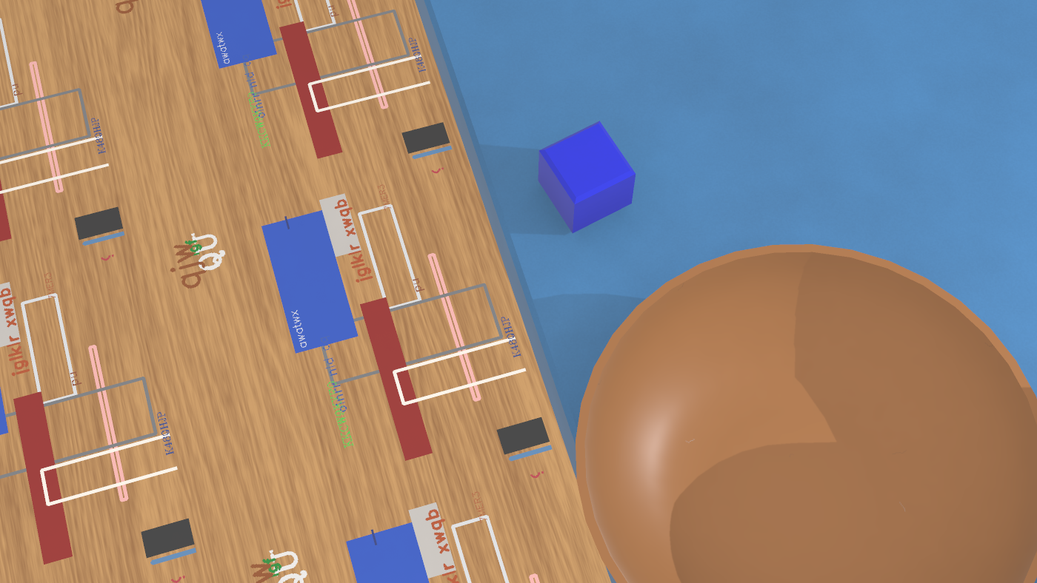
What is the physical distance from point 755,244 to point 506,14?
137mm

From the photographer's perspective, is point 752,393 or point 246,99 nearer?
point 752,393

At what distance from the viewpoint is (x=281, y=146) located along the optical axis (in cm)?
137.9

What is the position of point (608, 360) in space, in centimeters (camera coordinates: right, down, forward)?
(3.0, 2.3, 52.4)

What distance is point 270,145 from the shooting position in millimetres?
1379

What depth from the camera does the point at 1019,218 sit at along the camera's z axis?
59.1cm

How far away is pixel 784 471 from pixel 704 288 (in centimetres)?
6.8

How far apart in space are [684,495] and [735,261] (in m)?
0.08

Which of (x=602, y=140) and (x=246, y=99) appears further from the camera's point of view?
(x=246, y=99)

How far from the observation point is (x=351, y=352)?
1.30 metres

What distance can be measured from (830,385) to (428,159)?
33.47 inches

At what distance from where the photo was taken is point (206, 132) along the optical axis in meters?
1.39

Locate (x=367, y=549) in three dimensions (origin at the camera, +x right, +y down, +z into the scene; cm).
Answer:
(-11.6, 19.9, 122.6)

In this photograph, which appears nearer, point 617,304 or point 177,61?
point 617,304

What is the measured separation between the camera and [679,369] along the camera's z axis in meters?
0.55

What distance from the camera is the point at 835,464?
1.789ft

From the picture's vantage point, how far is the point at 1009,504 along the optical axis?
0.52m

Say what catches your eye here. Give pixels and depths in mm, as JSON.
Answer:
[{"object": "bowl", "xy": [808, 430], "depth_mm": 551}]
